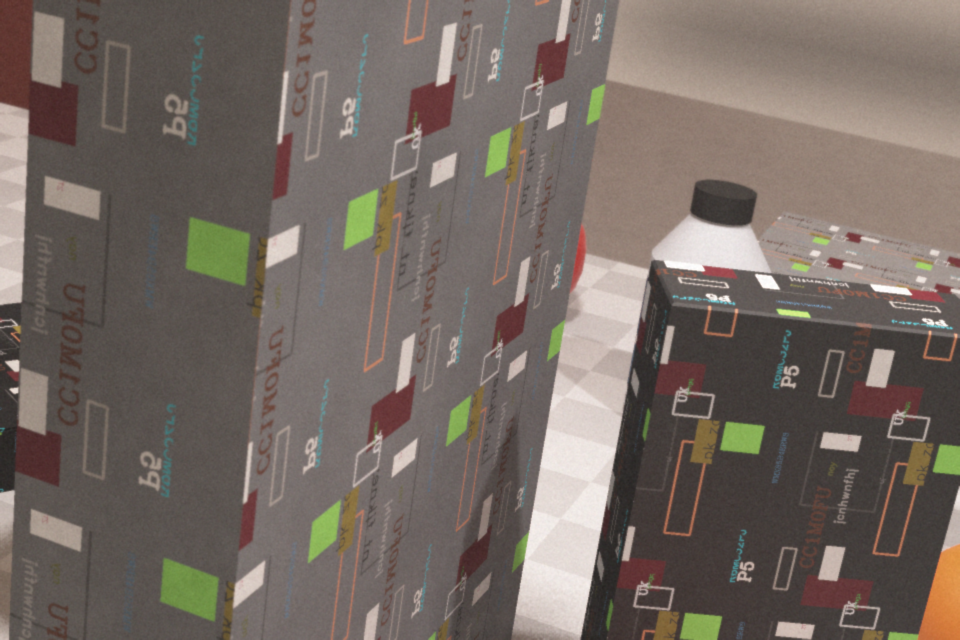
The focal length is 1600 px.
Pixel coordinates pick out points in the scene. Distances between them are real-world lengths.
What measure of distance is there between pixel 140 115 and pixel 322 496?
4.23 inches

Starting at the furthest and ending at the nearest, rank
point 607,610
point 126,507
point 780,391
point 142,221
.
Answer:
point 607,610 → point 780,391 → point 126,507 → point 142,221

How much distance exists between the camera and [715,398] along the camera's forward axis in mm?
449

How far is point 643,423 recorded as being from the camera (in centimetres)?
45.8

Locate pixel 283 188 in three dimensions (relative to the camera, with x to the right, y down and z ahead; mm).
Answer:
(-40, -27, 327)

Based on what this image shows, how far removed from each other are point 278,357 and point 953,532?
1.550 feet

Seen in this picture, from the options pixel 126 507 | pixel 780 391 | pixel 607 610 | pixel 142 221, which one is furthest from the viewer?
pixel 607 610

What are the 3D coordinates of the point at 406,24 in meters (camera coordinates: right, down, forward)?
(-0.017, -0.067, 0.361)

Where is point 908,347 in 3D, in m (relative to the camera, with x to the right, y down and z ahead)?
(0.120, 0.008, 0.446)

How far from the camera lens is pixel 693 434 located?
0.453 metres

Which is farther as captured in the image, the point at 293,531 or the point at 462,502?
the point at 462,502

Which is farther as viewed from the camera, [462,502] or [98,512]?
[462,502]

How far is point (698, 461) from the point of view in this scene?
0.456 metres

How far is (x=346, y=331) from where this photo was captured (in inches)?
14.77

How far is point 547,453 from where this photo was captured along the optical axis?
2.455 feet

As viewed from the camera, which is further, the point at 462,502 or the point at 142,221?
the point at 462,502

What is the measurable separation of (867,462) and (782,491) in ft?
0.084

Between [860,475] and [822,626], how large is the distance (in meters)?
0.051

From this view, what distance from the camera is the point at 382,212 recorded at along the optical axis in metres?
0.376

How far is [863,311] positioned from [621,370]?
406 mm

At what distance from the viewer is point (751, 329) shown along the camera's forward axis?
44.2cm

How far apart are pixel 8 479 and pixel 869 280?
46.8 centimetres

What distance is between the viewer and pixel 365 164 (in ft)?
1.182
